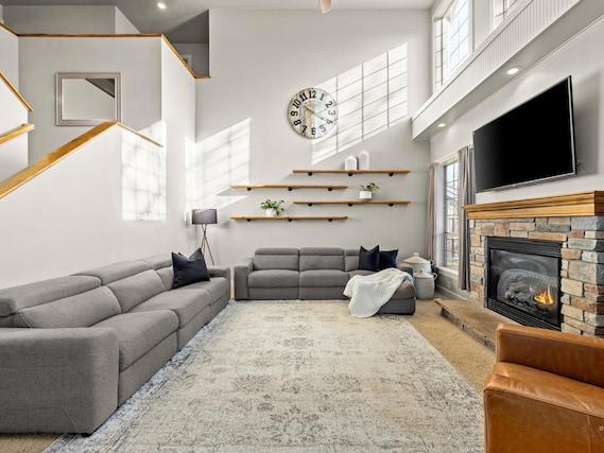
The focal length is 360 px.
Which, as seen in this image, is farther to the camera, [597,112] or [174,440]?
[597,112]

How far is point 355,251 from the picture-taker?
594 cm

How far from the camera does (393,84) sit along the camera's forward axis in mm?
6482

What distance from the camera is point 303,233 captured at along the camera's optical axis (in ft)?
21.5

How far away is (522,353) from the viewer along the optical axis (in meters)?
1.89

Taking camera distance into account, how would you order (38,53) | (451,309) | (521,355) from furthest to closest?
(38,53), (451,309), (521,355)

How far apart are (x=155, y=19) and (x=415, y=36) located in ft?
15.5

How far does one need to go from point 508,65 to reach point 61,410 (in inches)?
170

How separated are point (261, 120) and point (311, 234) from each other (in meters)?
2.26

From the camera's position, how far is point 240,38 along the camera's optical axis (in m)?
6.57

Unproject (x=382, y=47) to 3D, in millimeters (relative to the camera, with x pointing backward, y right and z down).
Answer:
(-6489, 1459, -3238)

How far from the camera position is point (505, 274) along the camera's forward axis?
151 inches

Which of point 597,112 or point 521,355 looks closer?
point 521,355

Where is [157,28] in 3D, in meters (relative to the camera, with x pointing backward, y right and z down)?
(-7.00, -2.74, -3.78)

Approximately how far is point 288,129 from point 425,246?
3.25 metres

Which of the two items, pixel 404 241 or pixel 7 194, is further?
pixel 404 241

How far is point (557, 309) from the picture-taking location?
2.99m

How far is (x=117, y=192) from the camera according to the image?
4.04 m

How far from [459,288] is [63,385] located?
15.5ft

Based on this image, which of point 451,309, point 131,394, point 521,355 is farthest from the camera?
point 451,309

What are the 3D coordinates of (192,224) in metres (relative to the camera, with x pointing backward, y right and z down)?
(-6.35, -1.89, -0.04)

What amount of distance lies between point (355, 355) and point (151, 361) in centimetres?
162

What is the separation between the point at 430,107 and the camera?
541cm
